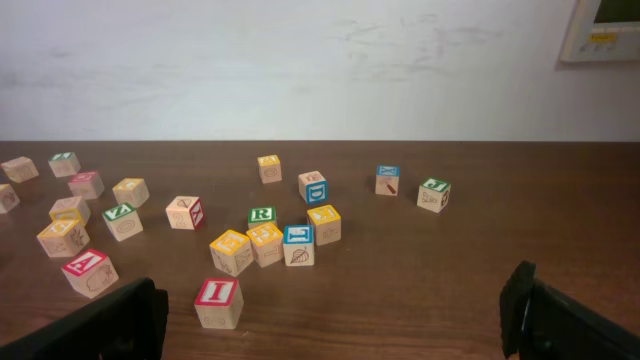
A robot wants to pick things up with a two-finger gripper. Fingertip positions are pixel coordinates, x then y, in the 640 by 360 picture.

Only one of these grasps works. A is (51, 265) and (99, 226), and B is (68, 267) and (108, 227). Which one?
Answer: A

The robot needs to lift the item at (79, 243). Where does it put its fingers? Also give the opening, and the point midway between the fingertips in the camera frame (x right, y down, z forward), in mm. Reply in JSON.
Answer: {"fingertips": [[43, 265], [86, 226]], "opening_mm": 69, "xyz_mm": [-293, 76, 375]}

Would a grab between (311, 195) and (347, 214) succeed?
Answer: No

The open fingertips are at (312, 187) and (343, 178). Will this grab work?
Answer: No

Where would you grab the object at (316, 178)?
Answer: [[295, 198], [329, 188]]

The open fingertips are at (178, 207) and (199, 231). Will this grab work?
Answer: Yes

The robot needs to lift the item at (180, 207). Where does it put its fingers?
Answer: [[165, 215], [204, 228]]

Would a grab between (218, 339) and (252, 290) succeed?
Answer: Yes

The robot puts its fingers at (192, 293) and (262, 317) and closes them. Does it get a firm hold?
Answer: Yes

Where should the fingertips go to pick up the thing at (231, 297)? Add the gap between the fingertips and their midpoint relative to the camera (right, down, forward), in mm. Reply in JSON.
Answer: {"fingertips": [[193, 308], [251, 310]], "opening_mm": 54, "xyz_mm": [-85, 116, 289]}

